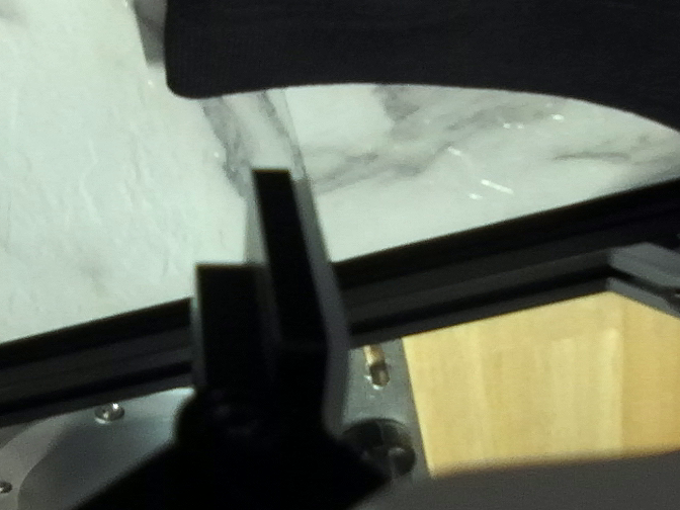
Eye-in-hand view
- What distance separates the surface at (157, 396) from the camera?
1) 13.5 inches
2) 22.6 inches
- 1) 13.5 inches
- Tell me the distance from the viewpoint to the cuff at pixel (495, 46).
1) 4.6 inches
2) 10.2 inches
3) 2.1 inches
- 2) 10.2 inches
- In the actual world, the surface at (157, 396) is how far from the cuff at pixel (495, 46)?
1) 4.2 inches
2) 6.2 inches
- 2) 6.2 inches
